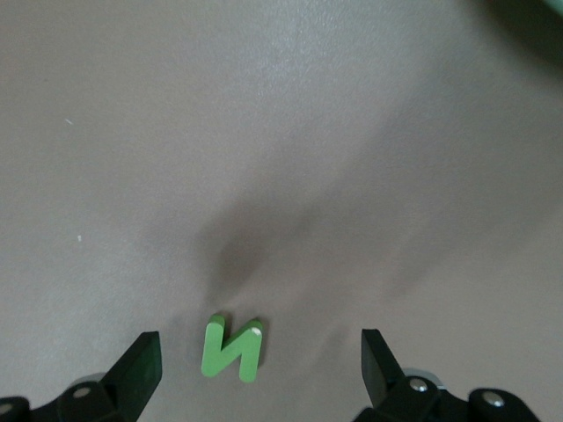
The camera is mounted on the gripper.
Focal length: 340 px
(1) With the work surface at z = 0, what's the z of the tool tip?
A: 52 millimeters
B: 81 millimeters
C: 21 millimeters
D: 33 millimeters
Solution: C
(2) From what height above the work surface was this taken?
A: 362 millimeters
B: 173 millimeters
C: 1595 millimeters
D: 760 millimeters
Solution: B
